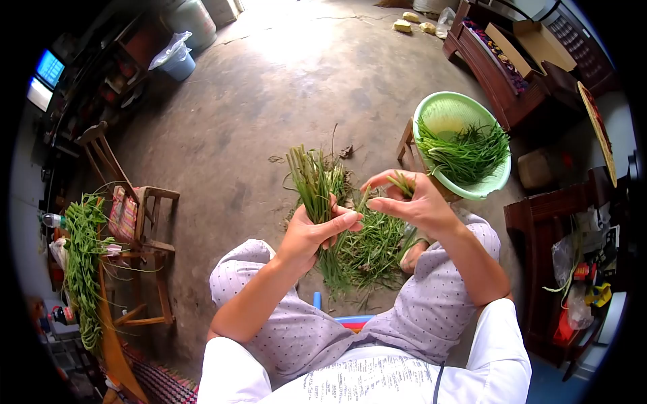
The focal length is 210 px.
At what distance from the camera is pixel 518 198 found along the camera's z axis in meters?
0.795

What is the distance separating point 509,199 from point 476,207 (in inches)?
10.18

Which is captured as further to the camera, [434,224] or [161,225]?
[161,225]

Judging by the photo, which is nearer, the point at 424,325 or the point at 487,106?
the point at 424,325

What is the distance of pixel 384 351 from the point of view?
0.353 meters

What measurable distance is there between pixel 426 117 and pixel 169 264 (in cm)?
136.6

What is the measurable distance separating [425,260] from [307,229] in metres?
0.346

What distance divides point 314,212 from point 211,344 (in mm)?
298

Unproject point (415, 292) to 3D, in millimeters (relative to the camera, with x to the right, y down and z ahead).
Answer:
(224, 228, 453)

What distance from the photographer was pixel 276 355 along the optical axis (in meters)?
0.349

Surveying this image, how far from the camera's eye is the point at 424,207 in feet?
0.753

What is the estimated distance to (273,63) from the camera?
1028 mm

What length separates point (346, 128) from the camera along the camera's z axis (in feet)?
2.965

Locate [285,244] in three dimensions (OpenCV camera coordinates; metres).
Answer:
(-0.053, 0.055, 0.266)

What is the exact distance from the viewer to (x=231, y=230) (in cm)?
85.7

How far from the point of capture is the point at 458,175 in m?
0.494

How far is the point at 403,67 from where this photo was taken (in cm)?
95.3

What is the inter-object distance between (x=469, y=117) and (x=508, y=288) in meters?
0.525

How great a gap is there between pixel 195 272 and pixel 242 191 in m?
0.493

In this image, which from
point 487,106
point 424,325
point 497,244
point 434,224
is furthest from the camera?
point 487,106

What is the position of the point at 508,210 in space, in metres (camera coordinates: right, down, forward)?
(0.899, 0.041, 0.727)

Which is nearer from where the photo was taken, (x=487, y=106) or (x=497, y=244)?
(x=497, y=244)

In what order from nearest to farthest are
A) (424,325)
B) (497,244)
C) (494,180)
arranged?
(497,244) → (424,325) → (494,180)
